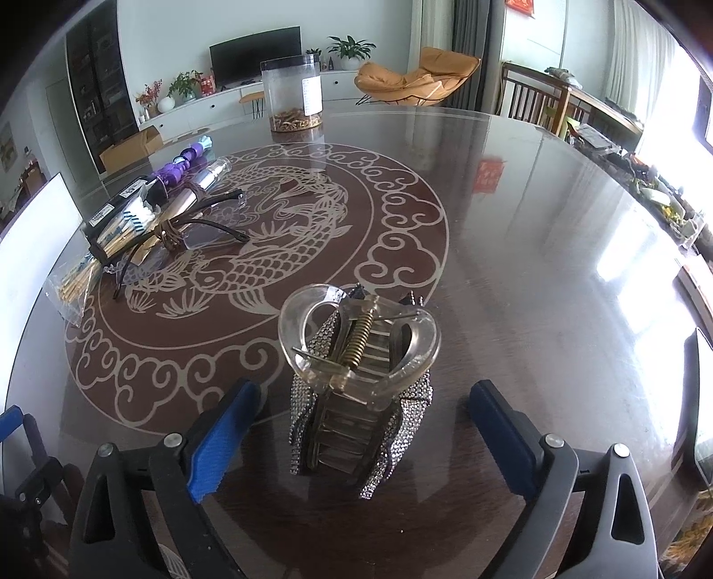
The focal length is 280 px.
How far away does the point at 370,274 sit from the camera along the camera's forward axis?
0.163 meters

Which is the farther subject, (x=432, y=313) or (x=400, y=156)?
(x=400, y=156)

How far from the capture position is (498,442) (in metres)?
0.083

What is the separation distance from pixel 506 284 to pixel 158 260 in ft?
0.850

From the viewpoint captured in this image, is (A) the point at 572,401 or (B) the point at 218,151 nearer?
(A) the point at 572,401

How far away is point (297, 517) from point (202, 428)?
0.180 feet

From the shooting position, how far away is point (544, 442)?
0.066 meters

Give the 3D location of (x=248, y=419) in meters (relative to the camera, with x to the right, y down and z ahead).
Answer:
(-0.047, 0.047, 0.101)

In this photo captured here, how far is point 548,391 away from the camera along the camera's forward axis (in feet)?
0.382

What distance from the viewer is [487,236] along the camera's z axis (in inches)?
7.38

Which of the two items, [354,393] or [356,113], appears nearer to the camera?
[354,393]

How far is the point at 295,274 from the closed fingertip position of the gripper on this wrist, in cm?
7.8

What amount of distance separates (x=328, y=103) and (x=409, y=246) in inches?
107.84

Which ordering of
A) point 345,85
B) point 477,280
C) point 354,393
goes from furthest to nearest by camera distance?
point 345,85 → point 477,280 → point 354,393

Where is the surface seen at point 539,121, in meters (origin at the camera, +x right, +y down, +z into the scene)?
(1.333, -1.379, 1.370)

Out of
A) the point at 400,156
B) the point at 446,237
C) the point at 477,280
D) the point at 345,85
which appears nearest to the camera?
the point at 477,280

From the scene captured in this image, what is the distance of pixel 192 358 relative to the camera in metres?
0.129

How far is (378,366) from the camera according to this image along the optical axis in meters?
0.083

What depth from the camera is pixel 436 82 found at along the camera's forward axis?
1259 mm

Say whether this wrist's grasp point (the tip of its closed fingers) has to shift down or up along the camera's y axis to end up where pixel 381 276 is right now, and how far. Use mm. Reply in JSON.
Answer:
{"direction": "up", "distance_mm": 54}

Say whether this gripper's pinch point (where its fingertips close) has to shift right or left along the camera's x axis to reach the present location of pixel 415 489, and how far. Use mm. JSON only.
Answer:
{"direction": "right", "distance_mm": 22}

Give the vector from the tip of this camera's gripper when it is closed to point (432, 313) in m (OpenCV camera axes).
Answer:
(0.038, -0.033, 0.017)

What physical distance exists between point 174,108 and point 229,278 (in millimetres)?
3077

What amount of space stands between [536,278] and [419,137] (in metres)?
0.255

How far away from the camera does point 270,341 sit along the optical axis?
0.136 metres

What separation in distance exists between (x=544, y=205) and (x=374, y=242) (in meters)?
0.197

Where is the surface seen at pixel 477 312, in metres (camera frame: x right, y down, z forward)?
(0.066, 0.004, 0.147)
